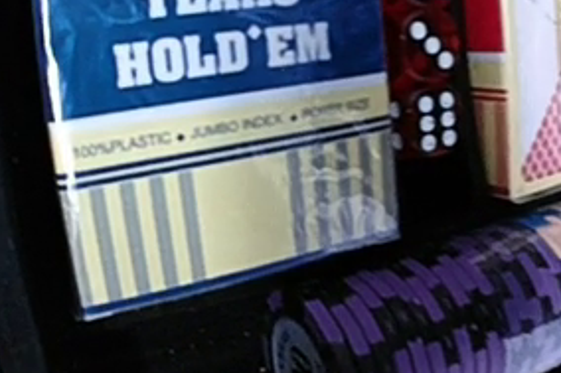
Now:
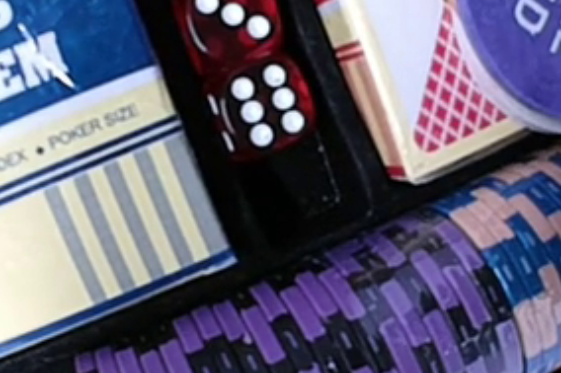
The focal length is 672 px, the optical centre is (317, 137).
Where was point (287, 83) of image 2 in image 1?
[452, 108]
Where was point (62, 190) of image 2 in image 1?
[300, 155]
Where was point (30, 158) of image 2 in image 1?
[284, 123]
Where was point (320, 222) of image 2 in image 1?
[441, 217]
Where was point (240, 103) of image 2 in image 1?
[421, 115]
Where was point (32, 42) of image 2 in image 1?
[309, 25]
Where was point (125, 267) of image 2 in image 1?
[327, 228]
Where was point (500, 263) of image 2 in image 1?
out of view
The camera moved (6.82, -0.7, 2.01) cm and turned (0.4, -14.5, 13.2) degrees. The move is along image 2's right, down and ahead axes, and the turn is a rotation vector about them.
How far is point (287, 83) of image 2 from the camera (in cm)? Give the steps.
Same point in image 1: (452, 108)
Lens distortion: small
Corrected for the turn = (452, 108) rotated by (-0.4, 14.5, -13.2) degrees = (630, 57)
Disparity in x = 630 − 287 = 343 px
Pixels from centre = 630 − 317 = 313 px
Depth = (focal length × move right − pixels from centre × move ahead) ÷ disparity = (672 × 6.82 − 313 × 2.01) ÷ 343 = (4583.04 − 629.13) ÷ 343 = 3953.91 ÷ 343 = 11.5 cm
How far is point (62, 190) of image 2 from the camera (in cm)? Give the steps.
Same point in image 1: (300, 155)
Lens distortion: too large to triangulate
Depth ≈ 9.9 cm
